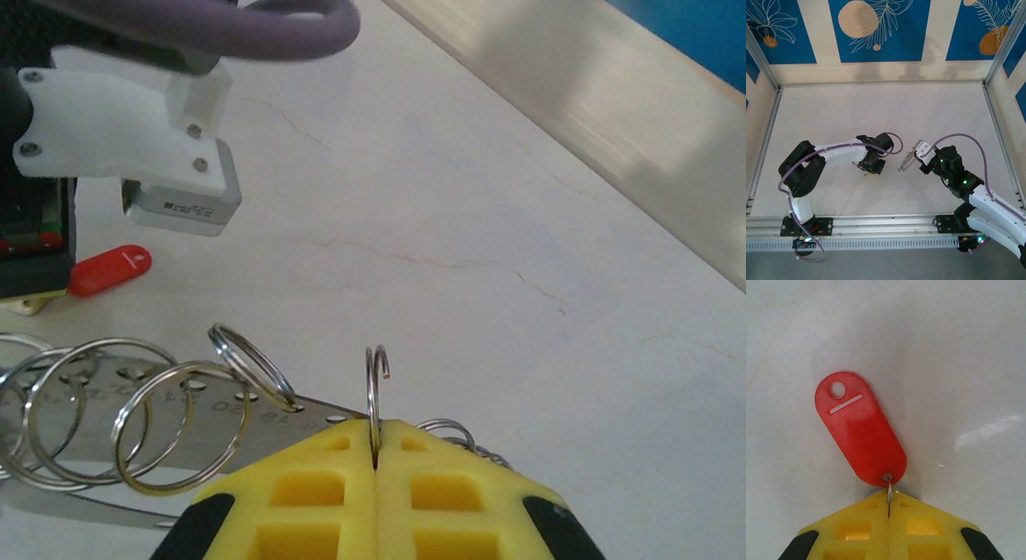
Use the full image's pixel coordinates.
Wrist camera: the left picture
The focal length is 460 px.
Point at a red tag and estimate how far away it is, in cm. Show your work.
Pixel: (110, 269)
Edge pixels: (101, 253), (115, 287)
Size in the image = √((115 − 101)² + (287 − 253)²) = 37 px
True size ≈ 2.1 cm
Depth = focal length × true size / size in the image = 460 × 2.1 / 37 = 26.1 cm
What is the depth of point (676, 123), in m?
0.475
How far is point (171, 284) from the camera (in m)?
0.266
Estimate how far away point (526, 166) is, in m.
0.472
